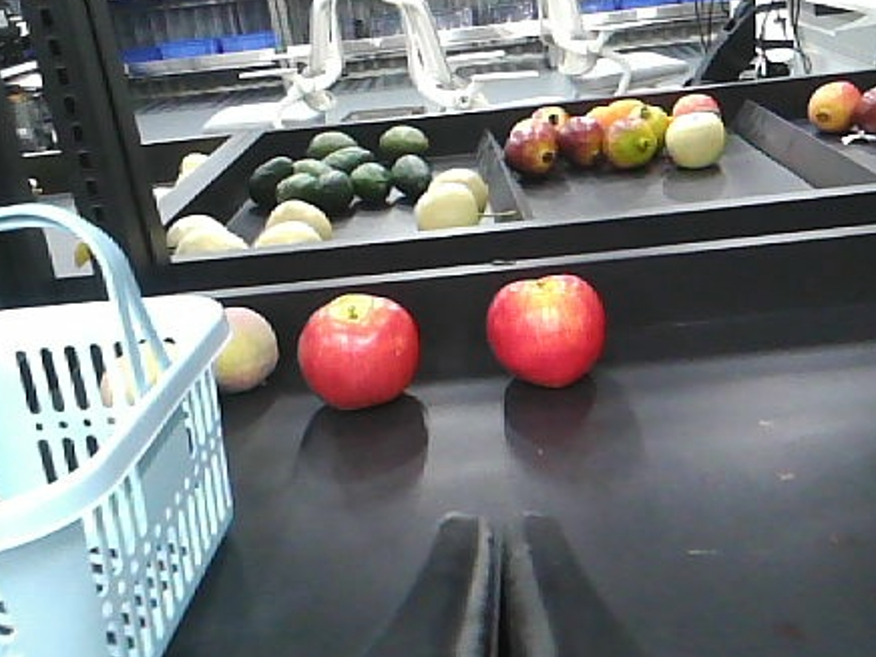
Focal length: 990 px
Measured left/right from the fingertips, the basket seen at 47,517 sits 18 centimeters to the left.
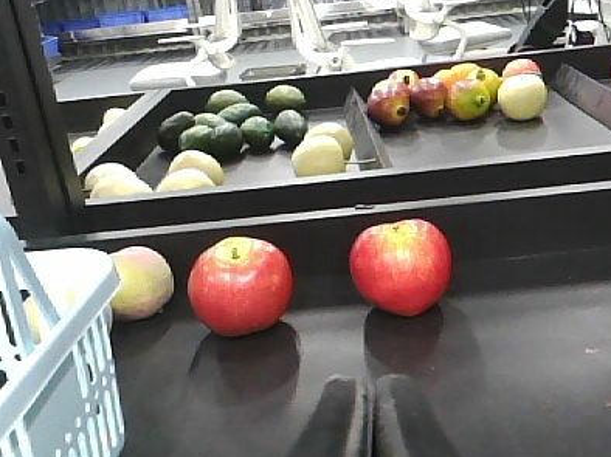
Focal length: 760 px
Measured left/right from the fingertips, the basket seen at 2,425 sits 18 centimeters to the left.
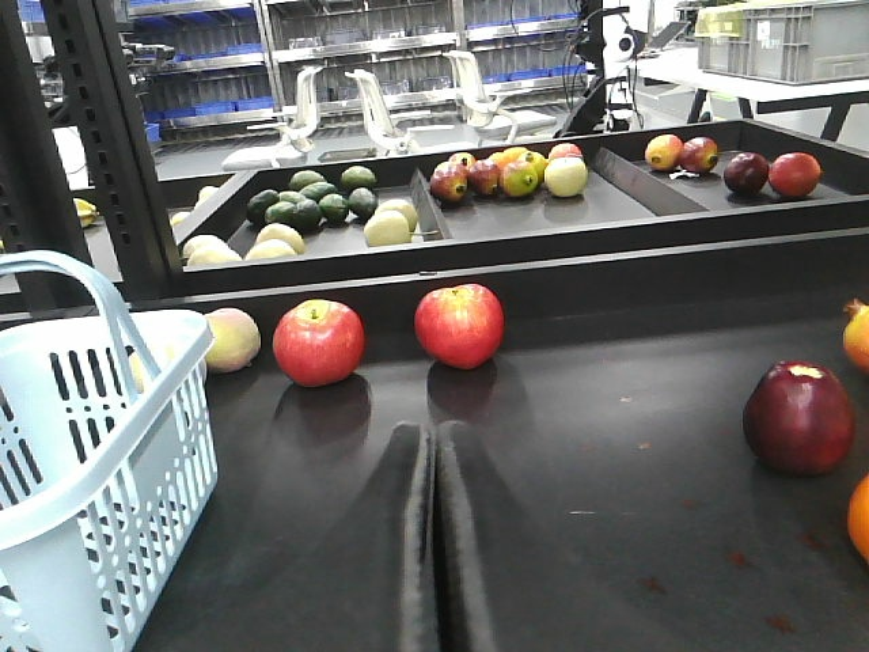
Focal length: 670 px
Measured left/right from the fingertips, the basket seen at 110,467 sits 18 centimeters to the left.
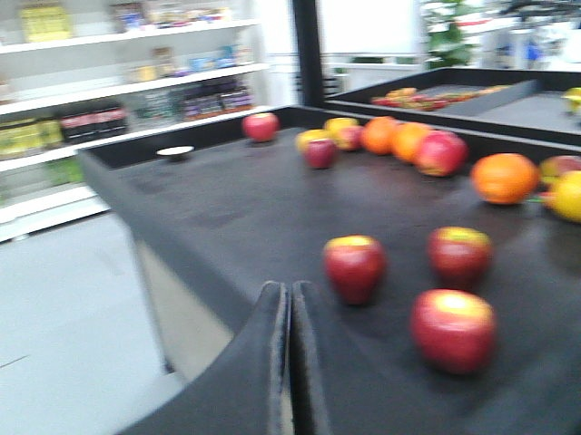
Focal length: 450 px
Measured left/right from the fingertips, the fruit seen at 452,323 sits 16 centimeters to the right.
